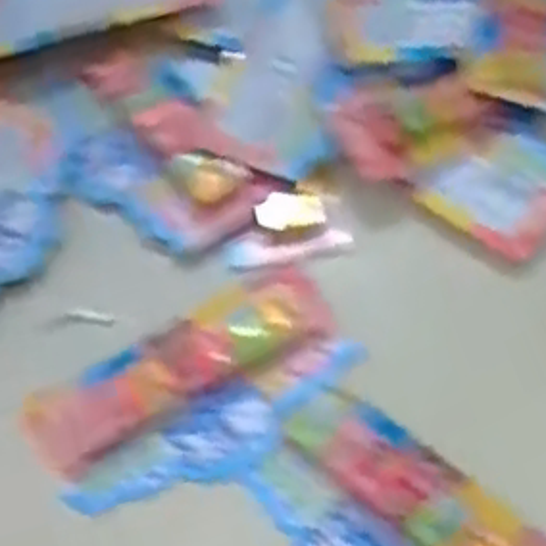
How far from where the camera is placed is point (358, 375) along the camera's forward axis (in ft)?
1.73

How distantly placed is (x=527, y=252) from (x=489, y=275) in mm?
22

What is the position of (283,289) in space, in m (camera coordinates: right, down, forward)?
(0.005, 0.008, 0.512)

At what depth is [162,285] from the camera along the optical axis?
0.52 m

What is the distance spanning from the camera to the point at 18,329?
50.8cm

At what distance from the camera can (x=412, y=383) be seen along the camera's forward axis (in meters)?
0.53

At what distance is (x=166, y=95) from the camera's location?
56.6cm

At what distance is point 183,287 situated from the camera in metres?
0.52

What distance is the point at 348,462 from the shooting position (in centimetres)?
45.3

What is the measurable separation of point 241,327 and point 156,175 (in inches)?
3.83

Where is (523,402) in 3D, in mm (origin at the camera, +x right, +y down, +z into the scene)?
(127, 66, 543)

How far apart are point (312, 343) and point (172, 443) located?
3.05 inches

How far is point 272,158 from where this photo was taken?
0.53m

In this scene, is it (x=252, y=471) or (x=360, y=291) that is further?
(x=360, y=291)

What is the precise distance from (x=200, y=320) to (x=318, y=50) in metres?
0.15

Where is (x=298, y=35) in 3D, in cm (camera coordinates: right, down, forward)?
(1.4, -12.4, 55.8)

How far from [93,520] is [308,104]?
0.23 metres

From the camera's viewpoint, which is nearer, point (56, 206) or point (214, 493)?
point (214, 493)

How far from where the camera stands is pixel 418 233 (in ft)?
1.69

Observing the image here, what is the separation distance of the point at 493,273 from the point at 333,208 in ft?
0.27

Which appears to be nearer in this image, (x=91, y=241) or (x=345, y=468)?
(x=345, y=468)
